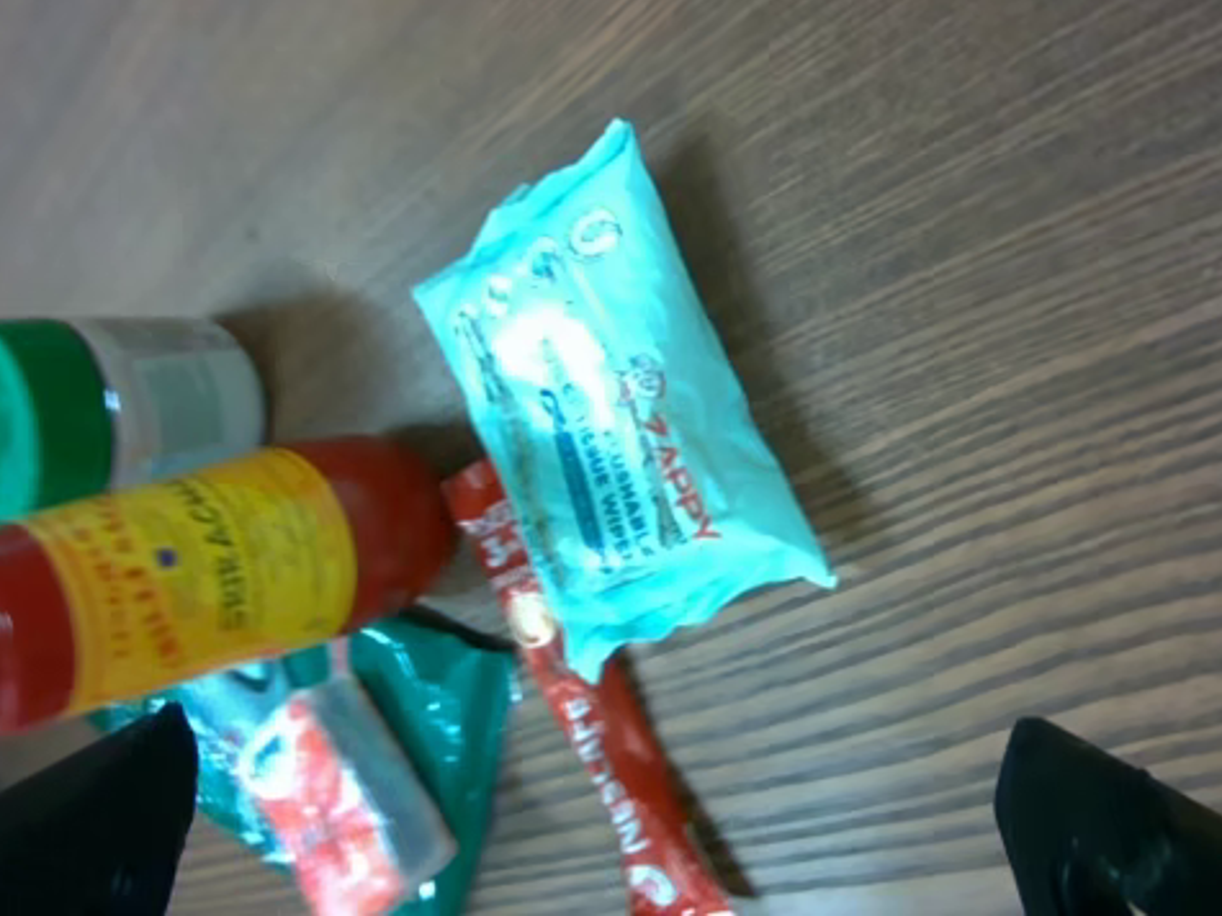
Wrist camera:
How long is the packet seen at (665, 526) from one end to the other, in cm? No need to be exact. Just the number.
12
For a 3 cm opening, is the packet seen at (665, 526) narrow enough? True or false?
false
